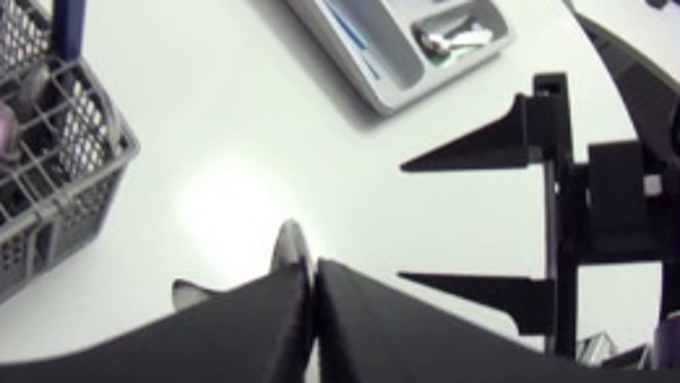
Give the depth of point <652, 308> relative to the camera. Tell me briefly.
Answer:
About 65 centimeters from the camera.
Camera-wise, point <121, 45> or point <337, 79>, which is closer? Answer in a sentence.
Answer:
That's point <121, 45>.
Determine the distance from point <321, 105> to point <337, 79>. Tell me briefly.
Answer:
Close to 4 centimeters.
Range to point <660, 71>? Tell me briefly.
Answer:
Approximately 101 centimeters.
Find which of point <389, 267> and point <22, 1> lies farther from the camera. Tell me briefly.
Answer:
Farther: point <389, 267>
